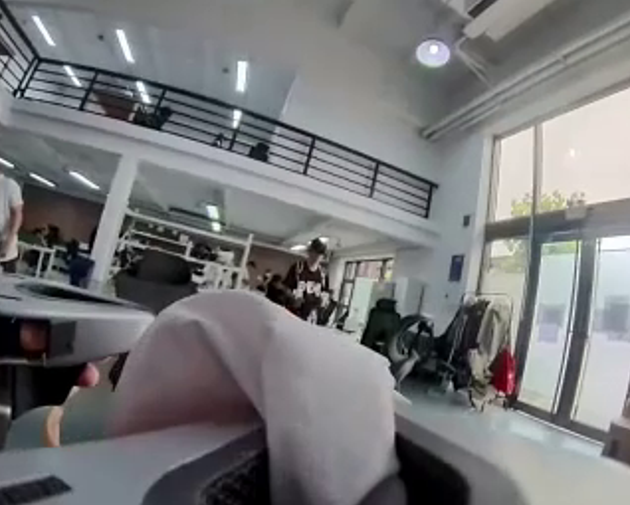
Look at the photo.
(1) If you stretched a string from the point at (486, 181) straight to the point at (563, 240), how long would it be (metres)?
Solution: Straight line: 1.689 metres.
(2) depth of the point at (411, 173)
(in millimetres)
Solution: Somewhere near 5214 millimetres.
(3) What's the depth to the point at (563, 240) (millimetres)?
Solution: Approximately 2992 millimetres.
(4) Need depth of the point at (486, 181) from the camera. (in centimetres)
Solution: The camera is 429.4 centimetres from the point at (486, 181).
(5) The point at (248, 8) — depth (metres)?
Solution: That's 4.690 metres.
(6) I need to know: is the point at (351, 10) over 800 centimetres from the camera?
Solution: no
